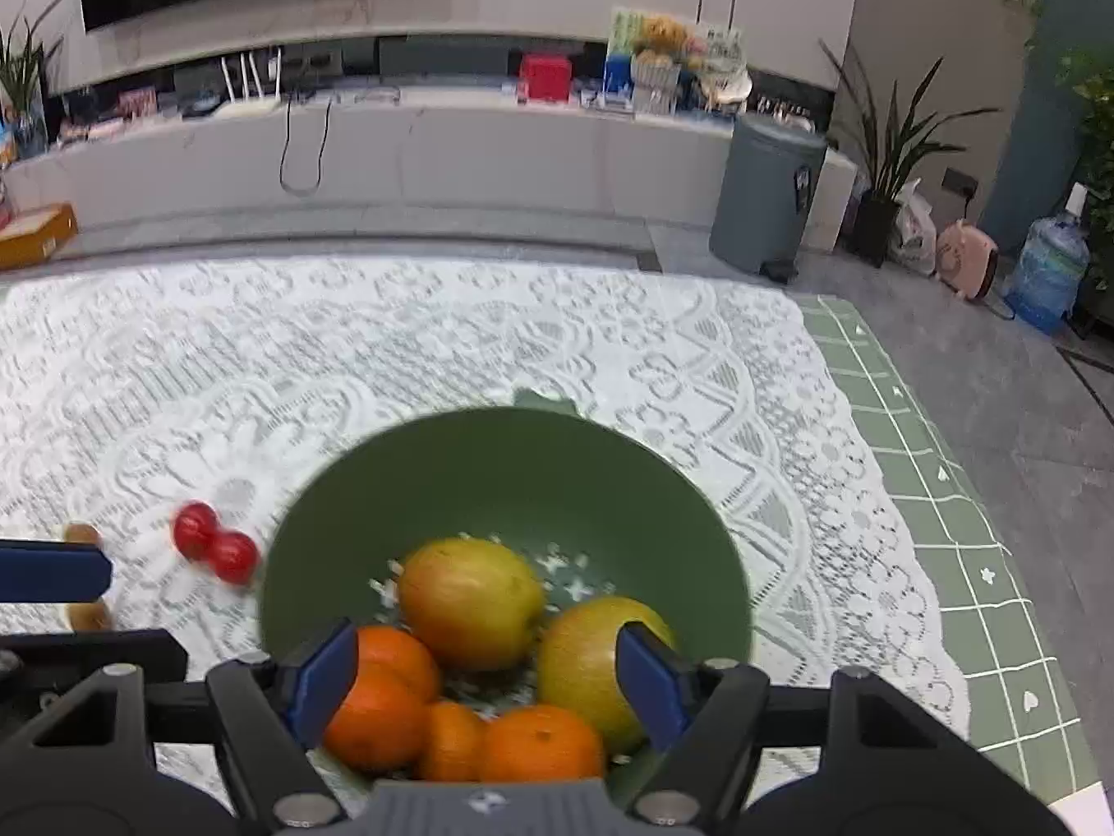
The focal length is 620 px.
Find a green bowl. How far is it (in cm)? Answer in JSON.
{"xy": [596, 509], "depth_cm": 31.1}
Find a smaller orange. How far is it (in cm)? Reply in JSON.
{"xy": [540, 743], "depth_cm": 20.2}
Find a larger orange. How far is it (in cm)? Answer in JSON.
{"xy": [376, 732], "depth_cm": 20.6}
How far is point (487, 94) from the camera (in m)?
1.53
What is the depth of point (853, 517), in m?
0.36
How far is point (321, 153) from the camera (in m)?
1.52
